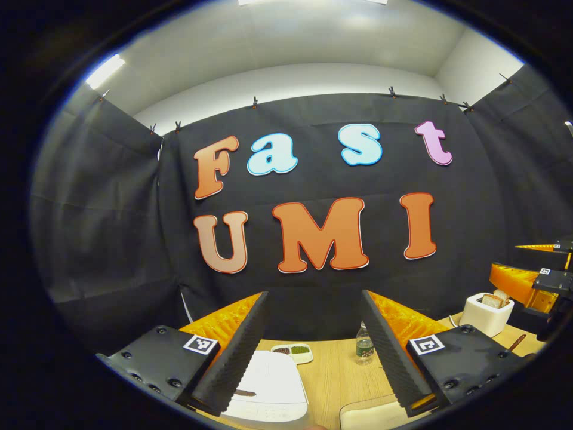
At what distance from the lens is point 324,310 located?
0.663m

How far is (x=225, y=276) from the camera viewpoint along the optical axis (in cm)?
83.4

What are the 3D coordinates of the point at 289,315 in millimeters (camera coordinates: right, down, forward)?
(-1, 481, 711)

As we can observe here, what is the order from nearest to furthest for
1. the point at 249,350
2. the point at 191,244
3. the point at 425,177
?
the point at 249,350 < the point at 425,177 < the point at 191,244

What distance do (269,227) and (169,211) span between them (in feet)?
2.138

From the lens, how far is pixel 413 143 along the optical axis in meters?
0.610

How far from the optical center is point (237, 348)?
0.072m

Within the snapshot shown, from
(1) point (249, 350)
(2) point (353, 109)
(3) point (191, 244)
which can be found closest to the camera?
(1) point (249, 350)

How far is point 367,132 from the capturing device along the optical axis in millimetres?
683

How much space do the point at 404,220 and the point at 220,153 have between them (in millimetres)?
914

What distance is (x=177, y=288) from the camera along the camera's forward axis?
2.932 feet

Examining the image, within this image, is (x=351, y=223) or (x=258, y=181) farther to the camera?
(x=258, y=181)

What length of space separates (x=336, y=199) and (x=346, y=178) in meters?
0.105

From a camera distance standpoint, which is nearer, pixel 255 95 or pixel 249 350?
pixel 249 350

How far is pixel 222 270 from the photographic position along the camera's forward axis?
2.752 ft

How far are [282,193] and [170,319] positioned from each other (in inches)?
38.19

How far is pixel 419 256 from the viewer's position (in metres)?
0.538

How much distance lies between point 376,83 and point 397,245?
110.2cm

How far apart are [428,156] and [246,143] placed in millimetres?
842

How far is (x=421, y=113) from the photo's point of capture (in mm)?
614

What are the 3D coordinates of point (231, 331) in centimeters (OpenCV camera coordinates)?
(-3.4, 7.3, 8.6)

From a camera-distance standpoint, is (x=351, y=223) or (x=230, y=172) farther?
(x=230, y=172)

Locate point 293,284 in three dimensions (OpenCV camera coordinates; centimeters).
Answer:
(2.1, 31.4, 71.6)
